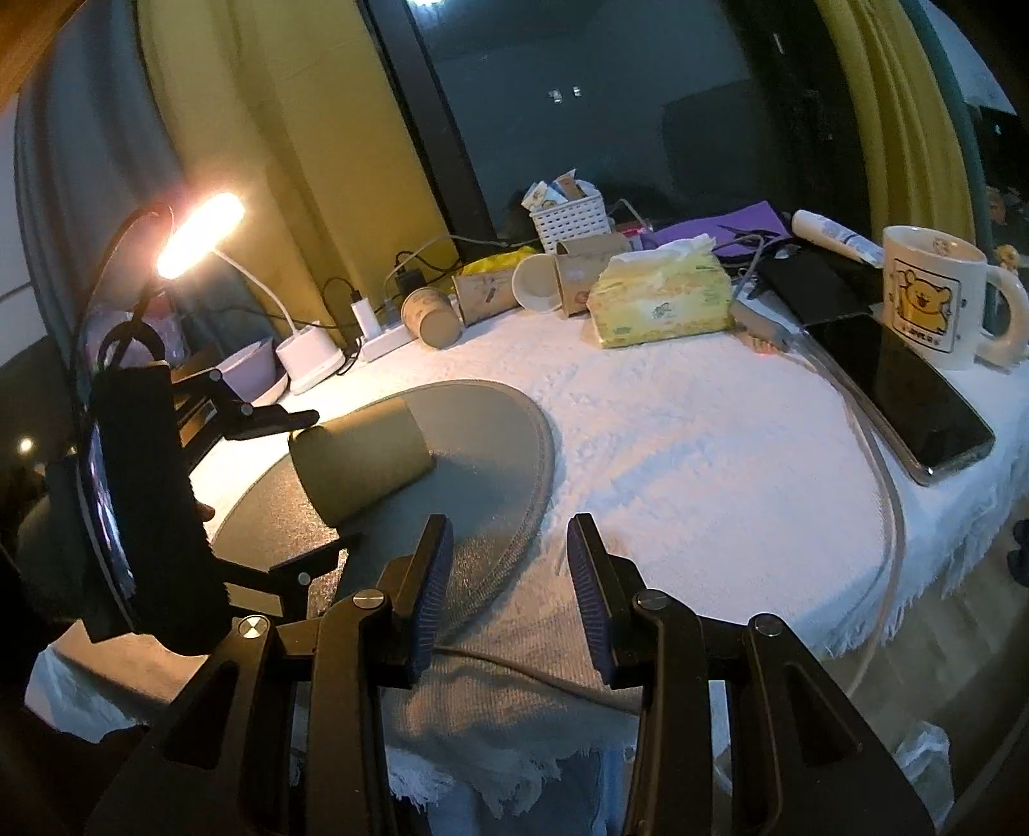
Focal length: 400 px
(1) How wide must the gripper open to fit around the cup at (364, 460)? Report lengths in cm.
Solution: 6.0 cm
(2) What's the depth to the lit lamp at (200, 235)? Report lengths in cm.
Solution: 35.7 cm
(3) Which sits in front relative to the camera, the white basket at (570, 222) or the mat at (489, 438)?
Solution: The mat
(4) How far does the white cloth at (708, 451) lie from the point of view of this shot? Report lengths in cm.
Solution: 19.4 cm
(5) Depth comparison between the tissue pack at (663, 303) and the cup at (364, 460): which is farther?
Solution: The tissue pack
